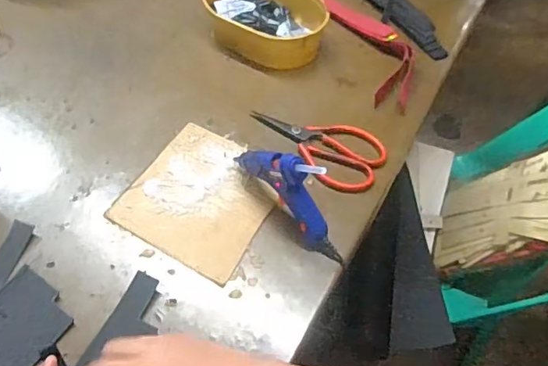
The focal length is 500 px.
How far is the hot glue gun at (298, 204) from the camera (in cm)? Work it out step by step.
Edge pixels: (247, 150), (343, 263)
Physical span ≈ 15.7 cm
Apparent span = sqrt((343 - 247)^2 + (263 - 150)^2) = 148 px
Depth = focal length * physical span / apparent span = 500 * 15.7 / 148 = 53.0 cm
